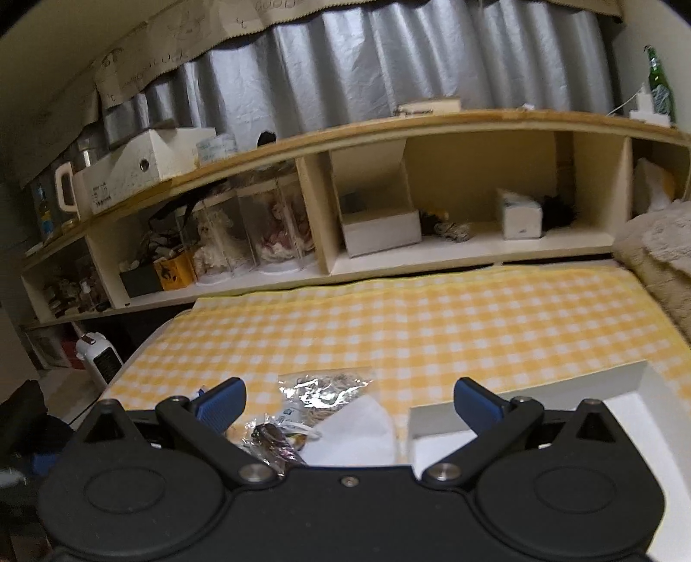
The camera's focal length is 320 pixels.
[request] Next: point (293, 315) or point (391, 401), which is closer to the camera?
[reply] Of point (293, 315) and point (391, 401), nearest the camera position is point (391, 401).
[request] Which one's nearer, point (283, 126) or point (141, 420)?
[reply] For point (283, 126) versus point (141, 420), closer to the camera is point (141, 420).
[request] Can you measure point (127, 317) to point (293, 315)? Roughly is fine.
[reply] Taking depth into account, point (127, 317) and point (293, 315) are 64 centimeters apart.
